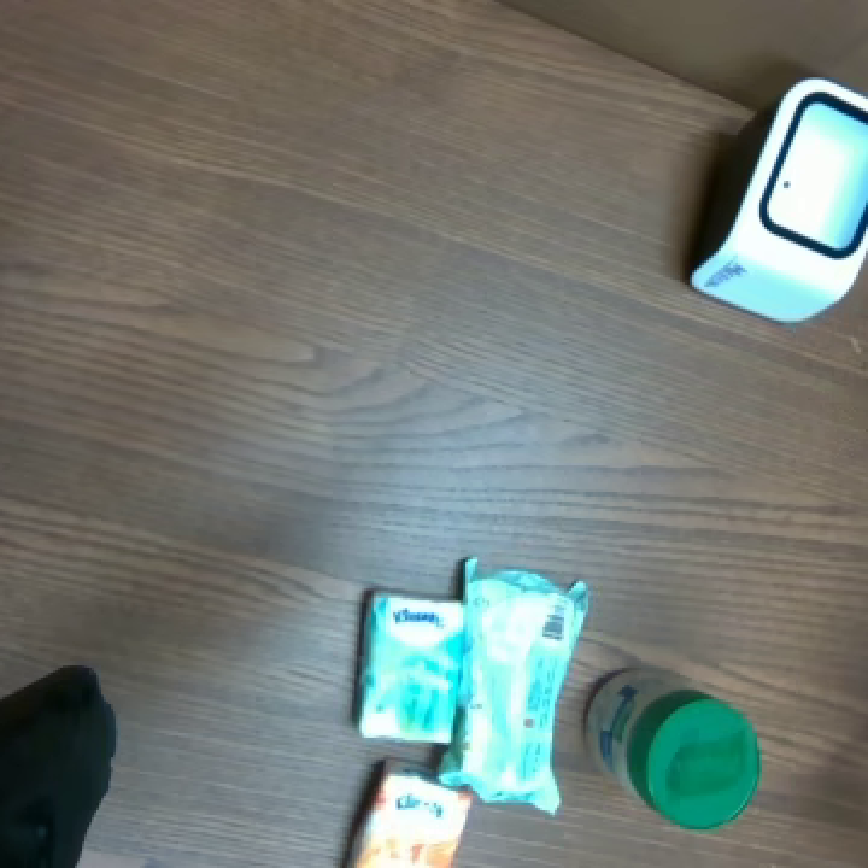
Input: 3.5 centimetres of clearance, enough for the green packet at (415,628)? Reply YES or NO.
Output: NO
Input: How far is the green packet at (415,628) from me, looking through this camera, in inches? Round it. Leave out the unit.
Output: 17
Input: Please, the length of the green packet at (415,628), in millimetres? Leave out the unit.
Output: 74
